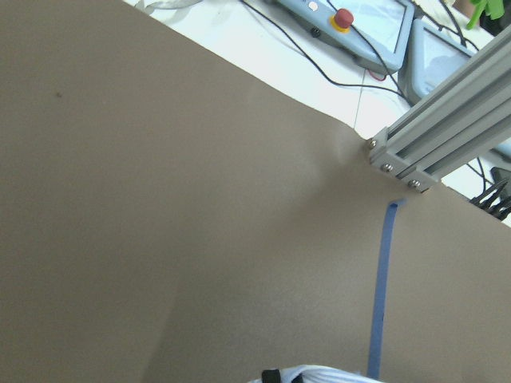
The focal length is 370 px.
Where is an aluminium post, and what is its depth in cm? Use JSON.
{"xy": [446, 127], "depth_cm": 29.3}
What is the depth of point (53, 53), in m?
0.267
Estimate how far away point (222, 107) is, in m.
0.309
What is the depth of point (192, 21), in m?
0.497
